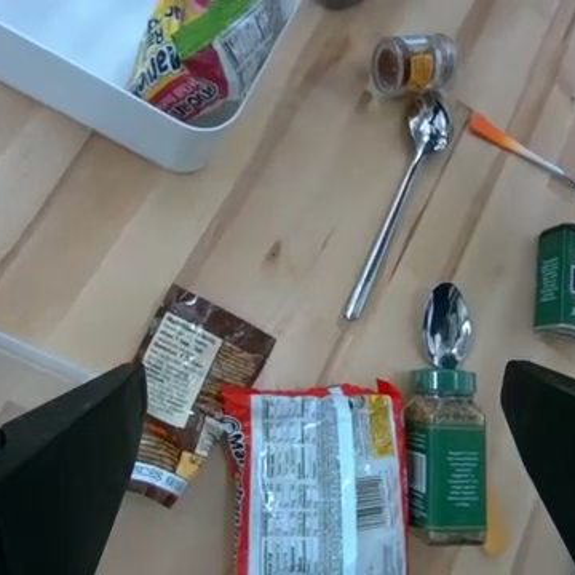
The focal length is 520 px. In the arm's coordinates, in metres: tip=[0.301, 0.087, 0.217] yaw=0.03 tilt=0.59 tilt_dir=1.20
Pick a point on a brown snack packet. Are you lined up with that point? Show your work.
Brown snack packet: pixel (182, 384)
Spot straight below the gripper: (206, 388)
Error right in the image ≈ -0.015 m
Error up in the image ≈ 0.001 m
Image right, in the arm's axes = (cos(yaw), sin(yaw)) = (cos(0.03), sin(0.03)) = (1.000, 0.030)
Image up, in the arm's axes = (-sin(yaw), cos(yaw)) = (-0.030, 1.000)
Move = error right × image right + error up × image up = -0.015 × (1.000, 0.030) + 0.001 × (-0.030, 1.000) = (-0.015, 0.001) m
Goal = tip + move = (0.301, 0.087) + (-0.015, 0.001) = (0.286, 0.088) m
Length of the move = √((-0.015)² + 0.001²) = 0.015 m
Lined up (within 0.02 m)? 0.015 < 0.02, so yes
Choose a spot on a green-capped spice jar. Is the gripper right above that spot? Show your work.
Green-capped spice jar: pixel (449, 456)
Spot straight below the gripper: (206, 388)
Error right in the image ≈ 0.149 m
Error up in the image ≈ -0.042 m
Image right, in the arm's axes = (cos(yaw), sin(yaw)) = (cos(0.03), sin(0.03)) = (1.000, 0.030)
Image up, in the arm's axes = (-sin(yaw), cos(yaw)) = (-0.030, 1.000)
Move = error right × image right + error up × image up = 0.149 × (1.000, 0.030) + (-0.042) × (-0.030, 1.000) = (0.150, -0.038) m
Goal = tip + move = (0.301, 0.087) + (0.150, -0.038) = (0.451, 0.049) m
Length of the move = √(0.150² + (-0.038)²) = 0.155 m
Lined up (within 0.02 m)? 0.155 ≥ 0.02, so no
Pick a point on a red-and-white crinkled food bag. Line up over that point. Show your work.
Red-and-white crinkled food bag: pixel (315, 481)
Spot straight below the gripper: (206, 388)
Error right in the image ≈ 0.062 m
Error up in the image ≈ -0.055 m
Image right, in the arm's axes = (cos(yaw), sin(yaw)) = (cos(0.03), sin(0.03)) = (1.000, 0.030)
Image up, in the arm's axes = (-sin(yaw), cos(yaw)) = (-0.030, 1.000)
Move = error right × image right + error up × image up = 0.062 × (1.000, 0.030) + (-0.055) × (-0.030, 1.000) = (0.064, -0.053) m
Goal = tip + move = (0.301, 0.087) + (0.064, -0.053) = (0.365, 0.034) m
Length of the move = √(0.064² + (-0.053)²) = 0.083 m
Lined up already (within 0.02 m)? 0.083 ≥ 0.02, so no
